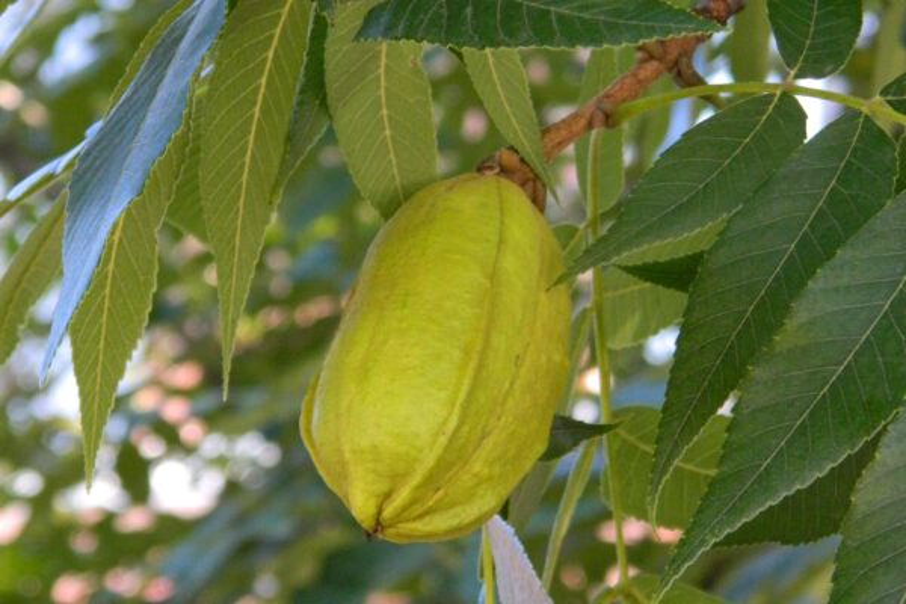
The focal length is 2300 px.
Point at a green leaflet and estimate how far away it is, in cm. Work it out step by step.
Pixel: (769, 271)
Edges: (651, 485), (869, 120)
Apparent size = √((869 - 651)² + (485 - 120)²) = 425 px
Physical size ≈ 6.1 cm
Distance from the camera = focal length · physical size / apparent size = 2300 · 6.1 / 425 = 33.0 cm
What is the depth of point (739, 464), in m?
0.31
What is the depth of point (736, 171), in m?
0.35
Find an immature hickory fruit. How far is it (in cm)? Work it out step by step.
Pixel: (443, 364)
Edges: (388, 539), (500, 180)
Apparent size = √((500 - 388)² + (539 - 180)²) = 376 px
Physical size ≈ 5.5 cm
Distance from the camera = focal length · physical size / apparent size = 2300 · 5.5 / 376 = 33.6 cm
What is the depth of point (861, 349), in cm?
31.9
